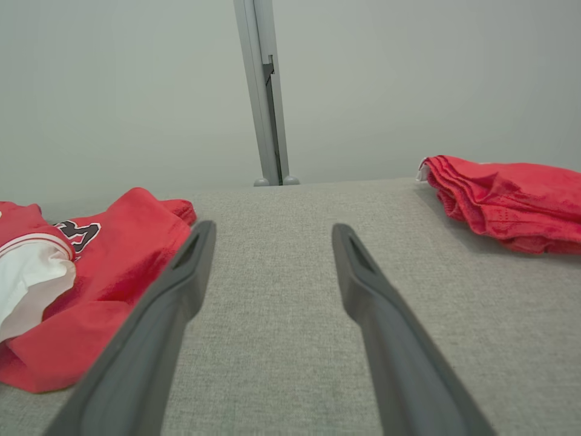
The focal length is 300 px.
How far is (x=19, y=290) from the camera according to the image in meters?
0.19

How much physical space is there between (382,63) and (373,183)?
289mm

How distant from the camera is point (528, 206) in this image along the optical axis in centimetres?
22.4

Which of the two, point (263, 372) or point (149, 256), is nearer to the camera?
point (263, 372)

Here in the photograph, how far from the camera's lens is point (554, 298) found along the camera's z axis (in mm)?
201

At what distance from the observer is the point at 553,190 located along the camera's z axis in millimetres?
230

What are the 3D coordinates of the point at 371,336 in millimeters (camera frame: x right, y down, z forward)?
(20, 29, 74)

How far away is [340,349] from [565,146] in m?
0.70

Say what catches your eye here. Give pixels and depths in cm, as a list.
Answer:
- folded red garment (534,199): 22.3 cm

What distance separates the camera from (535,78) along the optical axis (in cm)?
53.6

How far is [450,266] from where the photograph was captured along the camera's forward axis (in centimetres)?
23.3

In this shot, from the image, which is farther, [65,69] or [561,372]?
[65,69]

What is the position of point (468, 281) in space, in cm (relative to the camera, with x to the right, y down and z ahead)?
(13.0, 4.6, 22.0)

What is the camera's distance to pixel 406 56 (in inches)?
20.97

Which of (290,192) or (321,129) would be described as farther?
(321,129)

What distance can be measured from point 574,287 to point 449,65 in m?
0.47

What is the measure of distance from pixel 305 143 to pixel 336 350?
515 mm

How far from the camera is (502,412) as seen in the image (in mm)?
148
